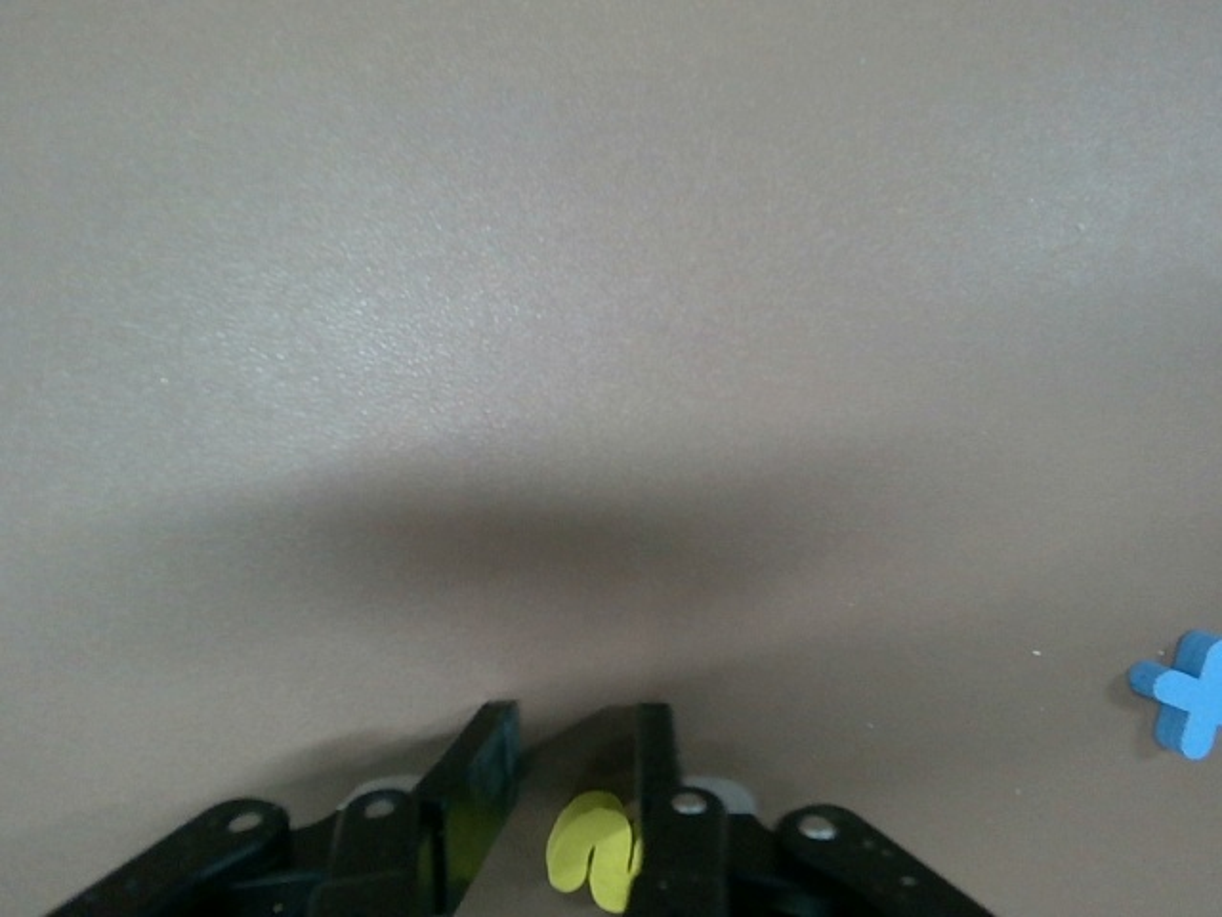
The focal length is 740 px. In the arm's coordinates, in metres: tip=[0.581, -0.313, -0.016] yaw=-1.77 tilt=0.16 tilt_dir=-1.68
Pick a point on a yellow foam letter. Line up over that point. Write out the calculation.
Yellow foam letter: at (592, 851)
Where the gripper would land: (570, 746)
Offset right in the image ≈ 0.004 m
Offset up in the image ≈ -0.019 m
Image right, in the arm's axes = (cos(yaw), sin(yaw)) = (cos(-1.77), sin(-1.77)) = (-0.198, -0.980)
Image up, in the arm's axes = (-sin(yaw), cos(yaw)) = (0.980, -0.198)
Move = offset right × image right + offset up × image up = 0.004 × (-0.198, -0.980) + (-0.019) × (0.980, -0.198) = (-0.019, 0.000) m
New position = tip + move = (0.581, -0.313) + (-0.019, 0.000) = (0.562, -0.313) m
Distance to move = √((-0.019)² + 0.000²) = 0.019 m
Lined up before moving (within 0.02 m)? 0.019 < 0.02, so yes
